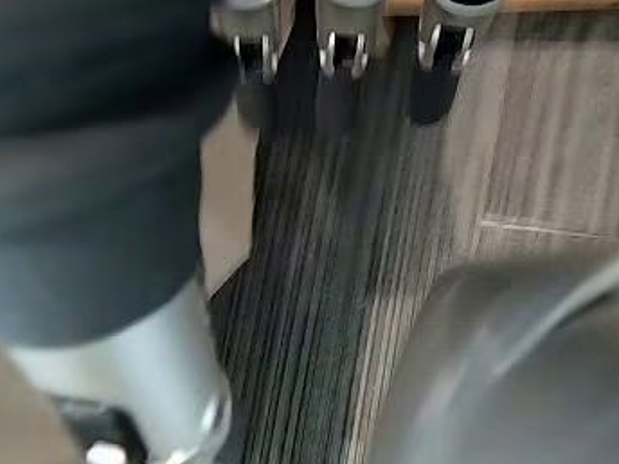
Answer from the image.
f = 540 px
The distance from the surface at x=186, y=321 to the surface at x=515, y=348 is 4 inches.
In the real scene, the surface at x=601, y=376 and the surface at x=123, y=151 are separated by 4 inches, point to point.
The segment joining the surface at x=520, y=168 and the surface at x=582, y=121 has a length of 3 inches.
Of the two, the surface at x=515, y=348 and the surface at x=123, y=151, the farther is the surface at x=515, y=348.
